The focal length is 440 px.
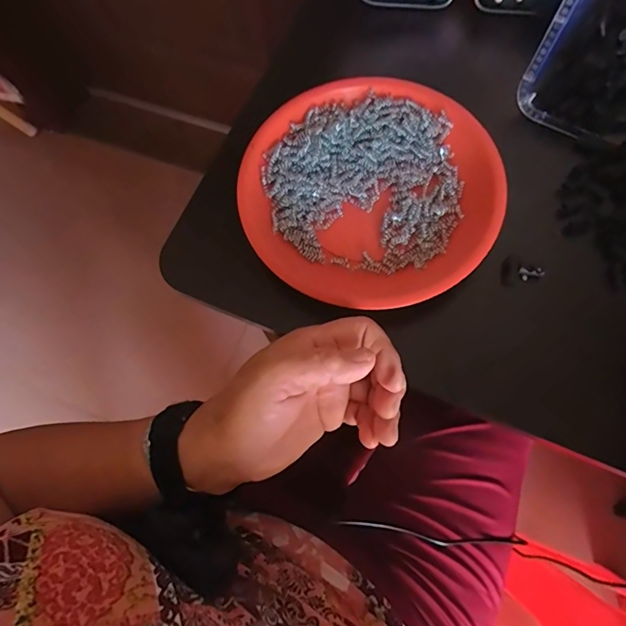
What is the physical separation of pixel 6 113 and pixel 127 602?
4.777 feet

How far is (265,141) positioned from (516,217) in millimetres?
210

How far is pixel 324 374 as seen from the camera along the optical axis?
0.775 feet

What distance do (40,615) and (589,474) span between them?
1131mm

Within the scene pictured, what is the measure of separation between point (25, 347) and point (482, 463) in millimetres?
1639

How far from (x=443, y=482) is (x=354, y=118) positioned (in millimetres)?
335

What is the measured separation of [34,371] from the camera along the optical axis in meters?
1.631

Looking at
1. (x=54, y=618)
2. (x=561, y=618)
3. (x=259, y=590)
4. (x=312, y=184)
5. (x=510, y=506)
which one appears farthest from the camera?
(x=561, y=618)

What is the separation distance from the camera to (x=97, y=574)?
0.217 meters

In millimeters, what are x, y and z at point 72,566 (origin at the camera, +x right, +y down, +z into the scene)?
(-117, 123, 215)

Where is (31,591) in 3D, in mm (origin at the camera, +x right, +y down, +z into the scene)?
(-127, 125, 200)

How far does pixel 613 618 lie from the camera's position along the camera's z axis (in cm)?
52.9

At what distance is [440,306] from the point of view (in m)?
0.347

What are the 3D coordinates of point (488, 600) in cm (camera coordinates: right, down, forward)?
(15.7, 25.7, 39.6)

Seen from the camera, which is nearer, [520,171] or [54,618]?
[54,618]

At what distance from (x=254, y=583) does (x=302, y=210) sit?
258 mm

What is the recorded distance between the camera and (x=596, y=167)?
345mm

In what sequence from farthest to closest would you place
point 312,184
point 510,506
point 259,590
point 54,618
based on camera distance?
point 510,506, point 312,184, point 259,590, point 54,618

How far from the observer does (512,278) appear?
32.9cm

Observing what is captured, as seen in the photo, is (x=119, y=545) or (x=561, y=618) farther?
(x=561, y=618)

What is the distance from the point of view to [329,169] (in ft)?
1.159

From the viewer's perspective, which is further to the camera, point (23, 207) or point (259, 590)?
point (23, 207)

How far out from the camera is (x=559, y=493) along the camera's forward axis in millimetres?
1046
